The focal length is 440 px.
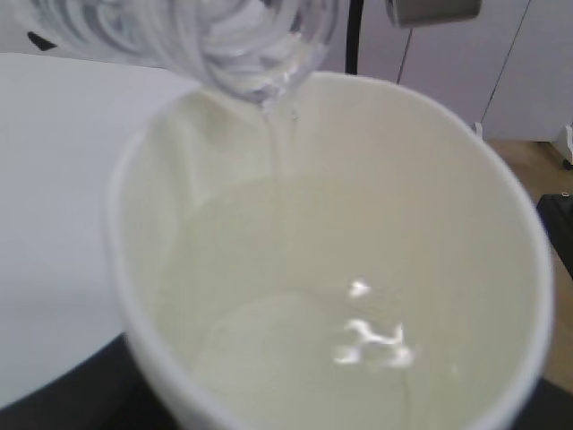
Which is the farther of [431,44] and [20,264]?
[431,44]

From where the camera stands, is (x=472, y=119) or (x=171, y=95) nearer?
(x=171, y=95)

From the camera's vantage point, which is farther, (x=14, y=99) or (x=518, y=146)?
(x=518, y=146)

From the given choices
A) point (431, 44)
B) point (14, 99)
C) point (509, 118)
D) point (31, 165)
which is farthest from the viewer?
point (509, 118)

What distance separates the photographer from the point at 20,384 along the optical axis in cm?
27.8

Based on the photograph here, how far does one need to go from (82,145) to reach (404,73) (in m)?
1.447

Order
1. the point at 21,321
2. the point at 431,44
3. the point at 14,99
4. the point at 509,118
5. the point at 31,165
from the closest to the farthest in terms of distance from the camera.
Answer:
the point at 21,321, the point at 31,165, the point at 14,99, the point at 431,44, the point at 509,118

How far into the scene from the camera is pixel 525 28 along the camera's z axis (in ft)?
5.368

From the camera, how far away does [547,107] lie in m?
1.904

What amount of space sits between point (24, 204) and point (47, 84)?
25.9cm

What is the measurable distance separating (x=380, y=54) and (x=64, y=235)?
144.3cm

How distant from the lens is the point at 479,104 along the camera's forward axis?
6.067ft

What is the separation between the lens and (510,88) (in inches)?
71.40

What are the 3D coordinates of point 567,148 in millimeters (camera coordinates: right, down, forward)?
(1265, -235, 2005)

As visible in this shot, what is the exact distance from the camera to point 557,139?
2020 mm

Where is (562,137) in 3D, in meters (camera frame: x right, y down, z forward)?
(1.244, -0.284, 2.004)

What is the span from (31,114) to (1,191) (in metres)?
0.153

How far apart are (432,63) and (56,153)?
1522 mm

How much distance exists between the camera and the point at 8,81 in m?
0.593

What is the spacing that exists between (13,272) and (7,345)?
0.068 meters

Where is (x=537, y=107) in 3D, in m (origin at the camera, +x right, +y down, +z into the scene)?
(1.069, -0.398, 1.895)

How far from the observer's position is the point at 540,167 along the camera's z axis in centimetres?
196.0

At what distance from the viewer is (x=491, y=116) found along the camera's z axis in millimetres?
1905
